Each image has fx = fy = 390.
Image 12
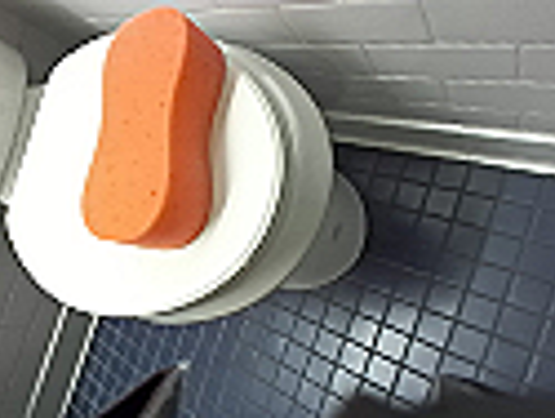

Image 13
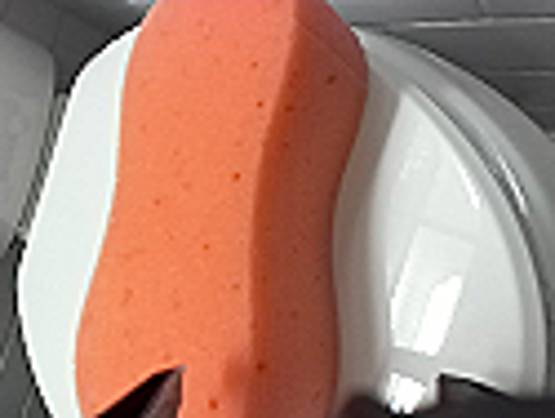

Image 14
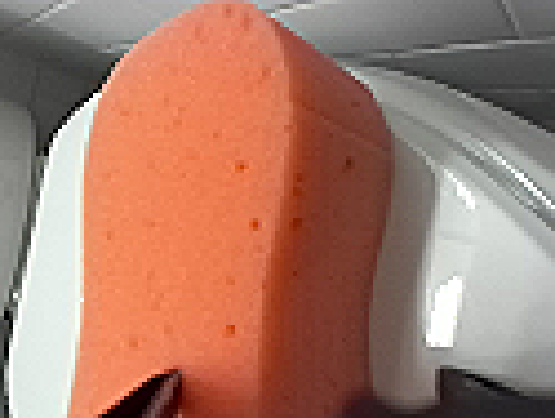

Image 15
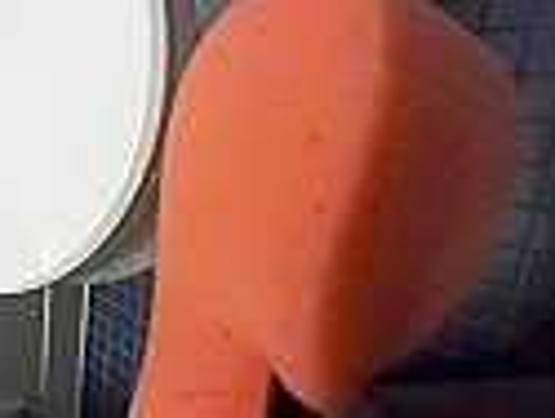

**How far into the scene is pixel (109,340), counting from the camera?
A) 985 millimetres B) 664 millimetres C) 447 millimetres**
A) 985 millimetres

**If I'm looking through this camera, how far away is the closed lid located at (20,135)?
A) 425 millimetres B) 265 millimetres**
B) 265 millimetres

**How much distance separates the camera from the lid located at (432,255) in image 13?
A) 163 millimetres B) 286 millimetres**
A) 163 millimetres

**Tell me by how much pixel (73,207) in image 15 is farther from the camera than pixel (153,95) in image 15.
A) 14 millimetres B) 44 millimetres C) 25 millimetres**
B) 44 millimetres

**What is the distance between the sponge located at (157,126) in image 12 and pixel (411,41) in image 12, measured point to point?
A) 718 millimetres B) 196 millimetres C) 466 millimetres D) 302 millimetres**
D) 302 millimetres

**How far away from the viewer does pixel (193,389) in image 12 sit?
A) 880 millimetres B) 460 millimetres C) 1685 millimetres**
A) 880 millimetres

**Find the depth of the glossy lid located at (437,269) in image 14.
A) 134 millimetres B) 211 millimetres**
A) 134 millimetres

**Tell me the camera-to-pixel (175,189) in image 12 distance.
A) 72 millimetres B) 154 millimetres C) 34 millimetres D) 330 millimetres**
D) 330 millimetres

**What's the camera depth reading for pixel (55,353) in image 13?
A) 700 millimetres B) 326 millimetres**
B) 326 millimetres

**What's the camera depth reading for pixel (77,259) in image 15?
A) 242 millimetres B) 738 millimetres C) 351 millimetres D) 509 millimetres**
A) 242 millimetres

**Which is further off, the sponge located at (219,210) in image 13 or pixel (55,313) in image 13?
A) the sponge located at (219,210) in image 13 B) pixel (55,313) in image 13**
B) pixel (55,313) in image 13

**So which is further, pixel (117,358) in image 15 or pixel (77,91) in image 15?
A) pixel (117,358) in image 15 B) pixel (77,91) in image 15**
A) pixel (117,358) in image 15

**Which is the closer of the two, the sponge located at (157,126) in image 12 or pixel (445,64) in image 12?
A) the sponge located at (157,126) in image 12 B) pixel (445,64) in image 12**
A) the sponge located at (157,126) in image 12

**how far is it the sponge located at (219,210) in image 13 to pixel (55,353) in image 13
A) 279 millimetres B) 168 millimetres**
A) 279 millimetres

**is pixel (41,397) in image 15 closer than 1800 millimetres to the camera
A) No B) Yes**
B) Yes

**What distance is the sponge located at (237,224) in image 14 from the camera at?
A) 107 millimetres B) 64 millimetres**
A) 107 millimetres

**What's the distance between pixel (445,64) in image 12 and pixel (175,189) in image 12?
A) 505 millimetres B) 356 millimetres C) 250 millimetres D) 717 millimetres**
B) 356 millimetres

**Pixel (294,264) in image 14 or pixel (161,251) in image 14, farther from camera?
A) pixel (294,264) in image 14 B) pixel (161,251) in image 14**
B) pixel (161,251) in image 14

